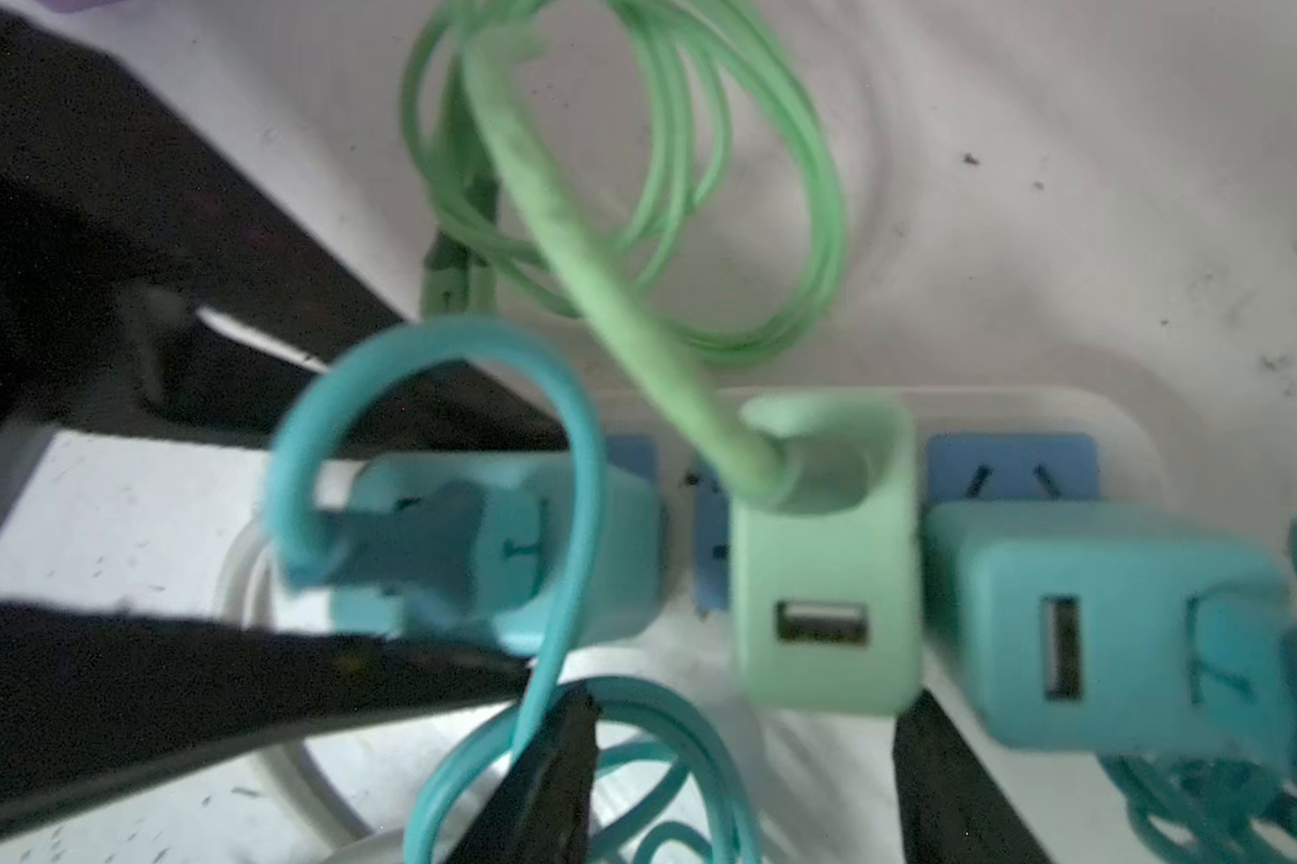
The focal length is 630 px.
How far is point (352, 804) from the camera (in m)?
0.16
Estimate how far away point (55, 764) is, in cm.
5.4
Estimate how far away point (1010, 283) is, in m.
0.16
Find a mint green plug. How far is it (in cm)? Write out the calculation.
Position in the image: (827, 608)
Opposite edges: (729, 555), (918, 552)
Span in pixels = sqrt((918 - 729)**2 + (555 - 552)**2) = 189 px
True span ~ 2.5 cm
Distance from the camera = focal length * true span / span in pixels = 630 * 2.5 / 189 = 8.3 cm
